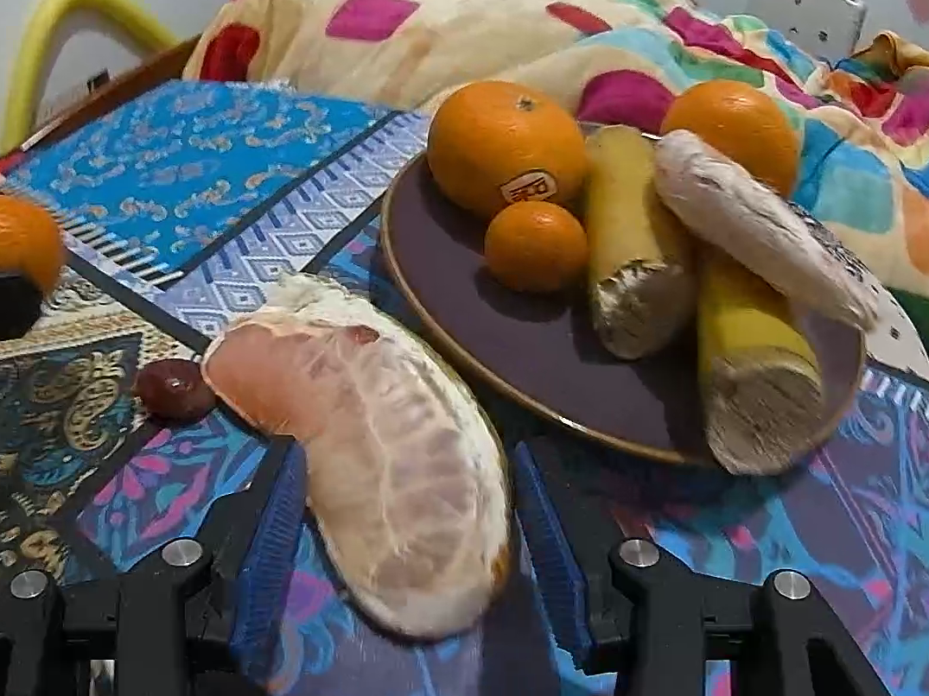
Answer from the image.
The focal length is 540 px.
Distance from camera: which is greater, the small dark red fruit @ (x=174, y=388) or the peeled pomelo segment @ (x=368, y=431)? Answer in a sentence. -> Between the small dark red fruit @ (x=174, y=388) and the peeled pomelo segment @ (x=368, y=431), the object deeper in the scene is the small dark red fruit.
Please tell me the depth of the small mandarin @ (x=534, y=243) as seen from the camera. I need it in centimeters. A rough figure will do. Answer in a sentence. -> The z-distance from the camera to the small mandarin @ (x=534, y=243) is 16 cm.
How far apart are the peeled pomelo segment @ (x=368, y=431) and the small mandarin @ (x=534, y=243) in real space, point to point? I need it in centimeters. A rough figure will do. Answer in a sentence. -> Measured in 3D, the distance from the peeled pomelo segment @ (x=368, y=431) to the small mandarin @ (x=534, y=243) is 8 cm.
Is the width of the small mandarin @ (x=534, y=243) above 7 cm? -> No.
